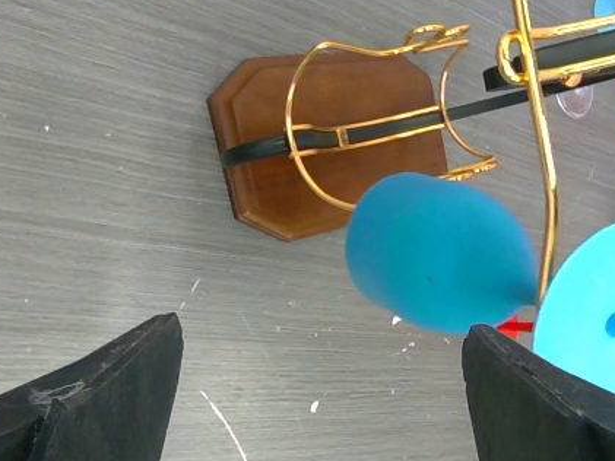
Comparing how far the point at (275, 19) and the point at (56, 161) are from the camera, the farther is the point at (275, 19).
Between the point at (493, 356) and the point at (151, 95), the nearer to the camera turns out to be the point at (493, 356).
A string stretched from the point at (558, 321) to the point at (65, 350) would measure 29.9 cm.
